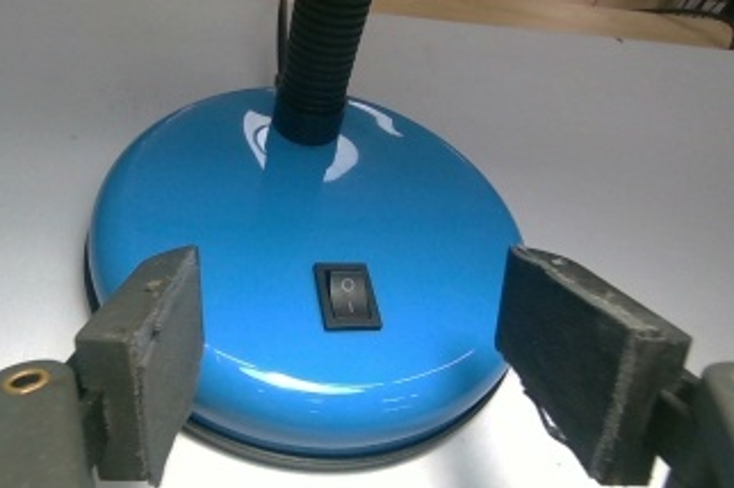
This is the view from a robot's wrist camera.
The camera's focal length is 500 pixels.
how wide would u say the black rocker switch at (x=345, y=295) is
Report lengths in m.
0.015 meters
Depth to the blue desk lamp, please. Report lengths in m.
0.150 meters
